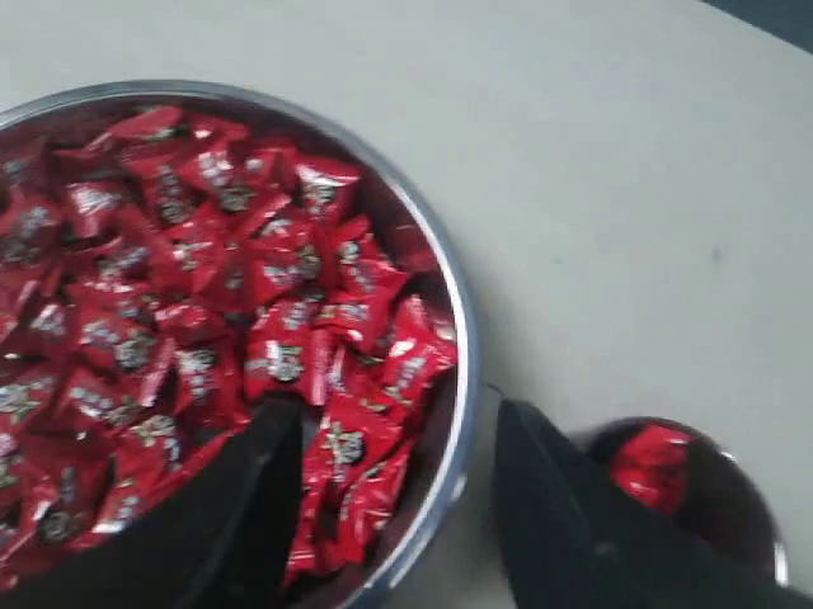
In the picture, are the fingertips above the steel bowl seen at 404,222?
No.
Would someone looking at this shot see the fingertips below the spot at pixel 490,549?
No.
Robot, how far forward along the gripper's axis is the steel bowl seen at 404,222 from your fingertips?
Estimated 15.4cm.
